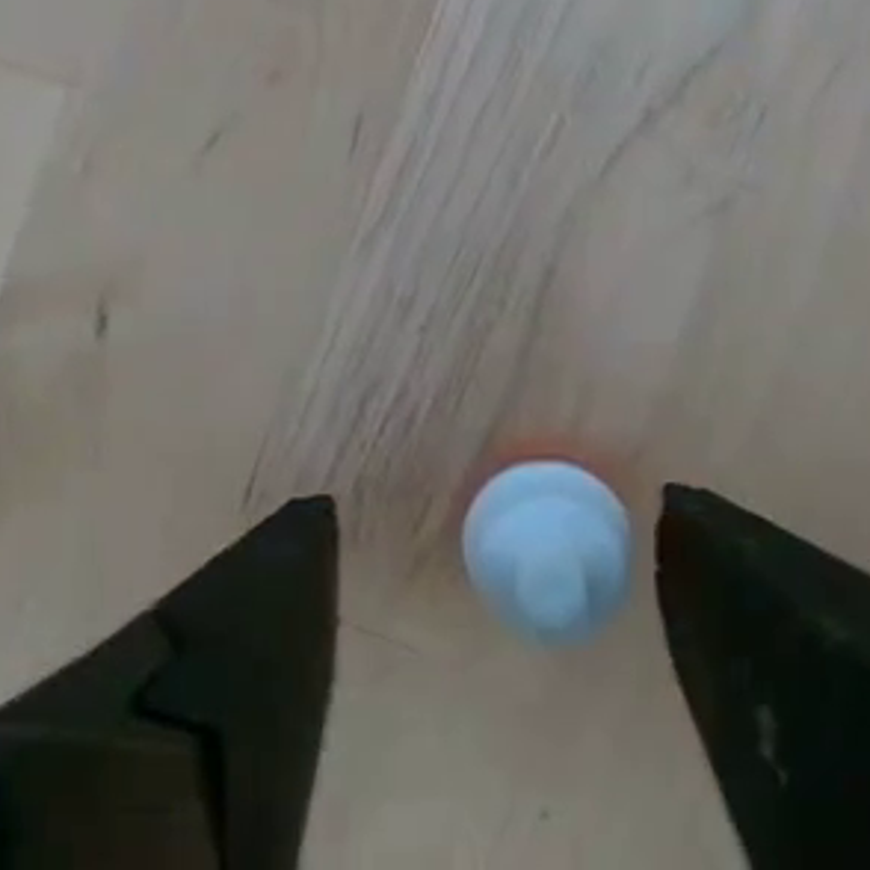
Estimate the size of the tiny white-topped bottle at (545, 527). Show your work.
True size ≈ 1.6 cm
Opposite edges: (545, 463), (545, 640)
Size in pixels = 640 − 463 = 177 px
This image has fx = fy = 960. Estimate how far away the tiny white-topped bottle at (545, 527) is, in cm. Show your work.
Depth = focal length × true size / size in pixels = 960 × 1.6 / 177 = 8.7 cm
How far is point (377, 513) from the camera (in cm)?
13.2
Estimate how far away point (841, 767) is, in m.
0.069
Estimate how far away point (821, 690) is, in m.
0.071
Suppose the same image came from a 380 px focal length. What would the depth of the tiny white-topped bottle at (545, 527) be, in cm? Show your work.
Depth = focal length × true size / size in pixels = 380 × 1.6 / 177 = 3.4 cm
